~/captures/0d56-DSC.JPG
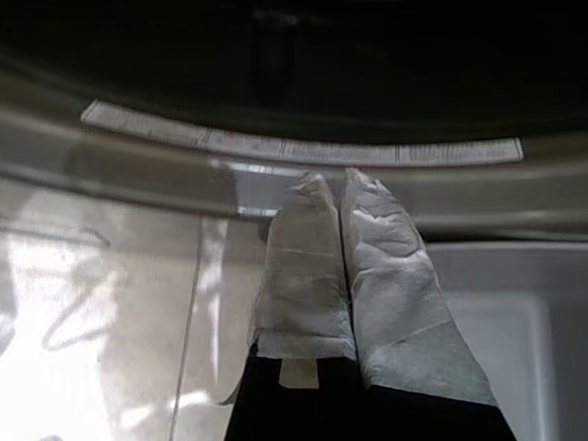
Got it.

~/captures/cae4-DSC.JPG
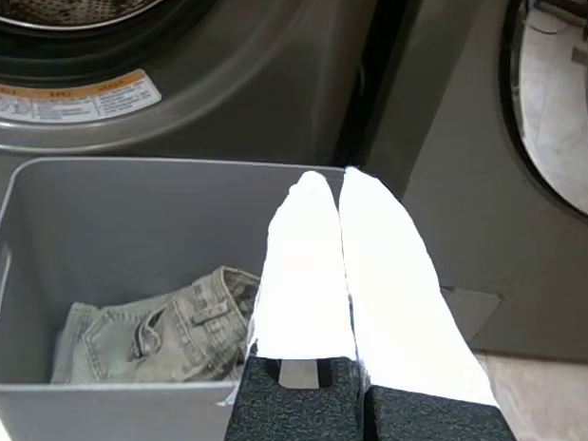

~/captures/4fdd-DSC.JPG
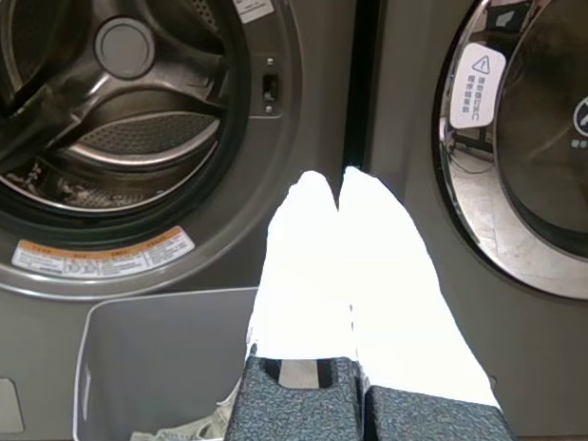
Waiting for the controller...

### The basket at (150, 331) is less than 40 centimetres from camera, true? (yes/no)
No

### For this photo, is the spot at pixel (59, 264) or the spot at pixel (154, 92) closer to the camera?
The spot at pixel (59, 264)

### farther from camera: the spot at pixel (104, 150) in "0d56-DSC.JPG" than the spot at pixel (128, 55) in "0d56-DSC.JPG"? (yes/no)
Yes

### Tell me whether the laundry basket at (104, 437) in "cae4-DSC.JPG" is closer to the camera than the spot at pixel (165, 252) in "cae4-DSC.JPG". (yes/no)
Yes

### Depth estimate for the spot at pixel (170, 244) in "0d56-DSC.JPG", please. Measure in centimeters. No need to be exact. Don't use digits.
Sixty-four centimetres

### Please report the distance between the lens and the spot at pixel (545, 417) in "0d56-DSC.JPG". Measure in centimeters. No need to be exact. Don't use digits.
Sixty-six centimetres

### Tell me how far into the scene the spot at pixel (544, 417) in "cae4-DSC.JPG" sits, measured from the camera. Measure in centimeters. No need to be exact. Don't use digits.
Eighty-five centimetres

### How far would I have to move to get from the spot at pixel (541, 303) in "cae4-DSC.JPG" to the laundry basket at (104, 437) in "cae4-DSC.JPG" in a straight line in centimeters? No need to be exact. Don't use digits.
Fifty-seven centimetres

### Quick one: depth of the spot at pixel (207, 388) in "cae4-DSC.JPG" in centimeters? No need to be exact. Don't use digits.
Fifty centimetres

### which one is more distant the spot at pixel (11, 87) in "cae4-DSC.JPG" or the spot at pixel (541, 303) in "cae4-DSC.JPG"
The spot at pixel (541, 303) in "cae4-DSC.JPG"

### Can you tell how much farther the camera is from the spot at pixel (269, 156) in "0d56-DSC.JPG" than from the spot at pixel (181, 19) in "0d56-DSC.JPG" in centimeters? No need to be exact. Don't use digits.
Six centimetres

